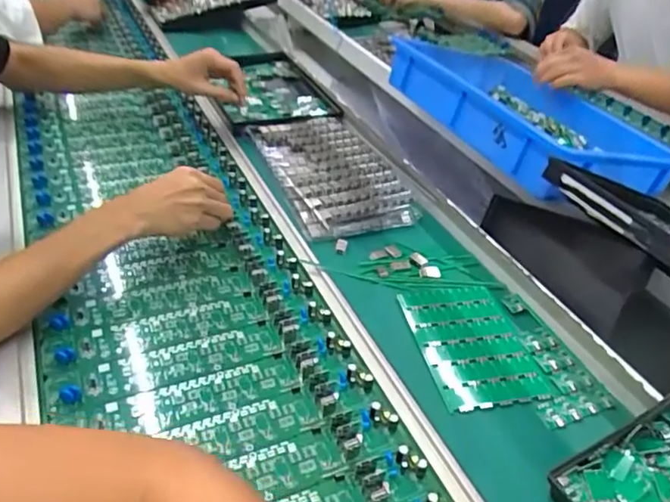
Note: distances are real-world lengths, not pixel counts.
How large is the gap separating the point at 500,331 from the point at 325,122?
53.7 cm

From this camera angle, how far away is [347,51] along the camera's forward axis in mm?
1466

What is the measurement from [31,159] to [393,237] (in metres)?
0.55

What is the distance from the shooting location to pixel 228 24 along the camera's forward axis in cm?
145.3

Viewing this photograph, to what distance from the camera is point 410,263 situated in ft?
2.35

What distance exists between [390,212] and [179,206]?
28.3 centimetres

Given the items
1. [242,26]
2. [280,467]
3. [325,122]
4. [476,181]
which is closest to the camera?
[280,467]

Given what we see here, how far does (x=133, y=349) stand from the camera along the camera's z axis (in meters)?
0.58

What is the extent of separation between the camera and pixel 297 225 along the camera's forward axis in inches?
29.98

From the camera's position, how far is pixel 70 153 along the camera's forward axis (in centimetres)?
89.7

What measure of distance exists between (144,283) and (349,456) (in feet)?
1.05

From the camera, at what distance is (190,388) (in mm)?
549

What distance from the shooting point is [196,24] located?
148.6 centimetres

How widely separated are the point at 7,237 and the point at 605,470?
0.71 meters

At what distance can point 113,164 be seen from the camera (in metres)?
0.89

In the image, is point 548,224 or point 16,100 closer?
point 548,224

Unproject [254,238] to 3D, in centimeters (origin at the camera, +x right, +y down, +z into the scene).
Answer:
(-10.3, -1.6, 73.9)

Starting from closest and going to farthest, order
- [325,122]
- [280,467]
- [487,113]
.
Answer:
1. [280,467]
2. [487,113]
3. [325,122]

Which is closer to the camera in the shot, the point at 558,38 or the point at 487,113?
the point at 487,113

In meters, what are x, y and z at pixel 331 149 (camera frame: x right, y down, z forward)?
(-0.004, -0.162, 0.913)

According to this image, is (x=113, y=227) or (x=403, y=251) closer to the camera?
(x=113, y=227)

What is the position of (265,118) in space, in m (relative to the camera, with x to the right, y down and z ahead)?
(-0.123, -0.234, 1.014)

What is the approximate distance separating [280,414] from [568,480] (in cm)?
25.4
